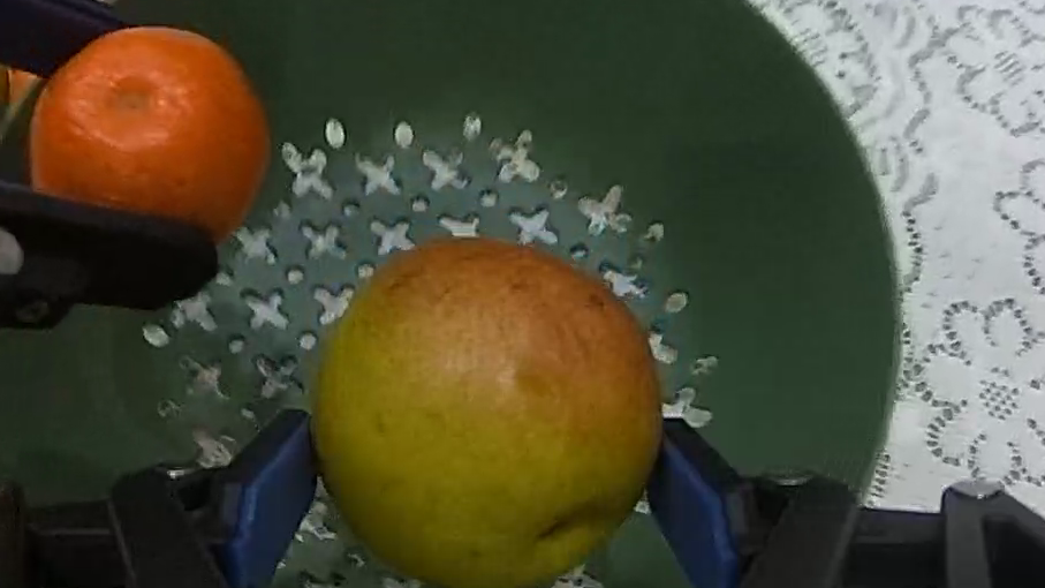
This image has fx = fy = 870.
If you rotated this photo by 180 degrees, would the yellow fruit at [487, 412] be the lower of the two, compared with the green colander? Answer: no
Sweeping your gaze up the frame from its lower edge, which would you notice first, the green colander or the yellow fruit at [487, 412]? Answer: the yellow fruit
